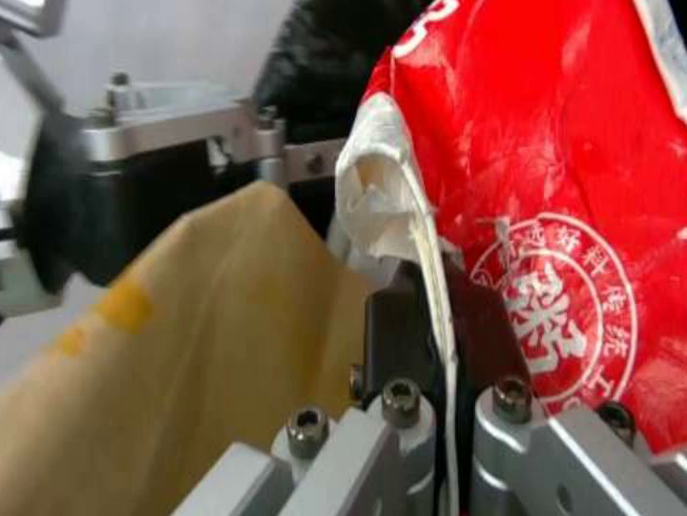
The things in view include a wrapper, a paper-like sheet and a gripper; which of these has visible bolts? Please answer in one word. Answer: Gripper
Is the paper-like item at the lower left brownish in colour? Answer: Yes, it is brownish.
Give me the range from the camera to pixel [612, 10]. Give it in mm. Write numbers in words. Answer: one hundred twenty-one millimetres
Depth estimate for the red-and-white wrapper at [612, 175], please. Give it in mm. Write numbers in words. Answer: one hundred nineteen millimetres
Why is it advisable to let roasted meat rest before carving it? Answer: Resting allows the meat to retain more of its juices when it is carved.
Give the depth of pixel [599, 116] relative to the camera. Give it in mm. Write numbers in words. Answer: one hundred twenty-two millimetres
How far apart are pixel [621, 43] and the red-and-white wrapper at [612, 175] in real space, point to point? Give it in mm. Write numbers in words. Answer: twenty-seven millimetres
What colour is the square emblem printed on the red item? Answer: The emblem is circular rather than square, and it is white.
